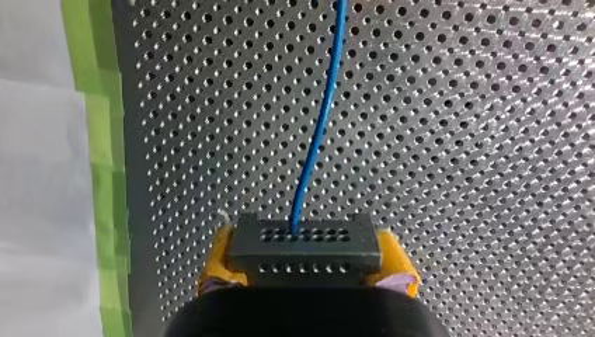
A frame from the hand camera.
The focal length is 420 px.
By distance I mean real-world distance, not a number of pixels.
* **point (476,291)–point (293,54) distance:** 0.356 metres.
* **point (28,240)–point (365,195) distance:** 0.441 metres.
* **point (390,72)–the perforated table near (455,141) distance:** 0.100 metres.
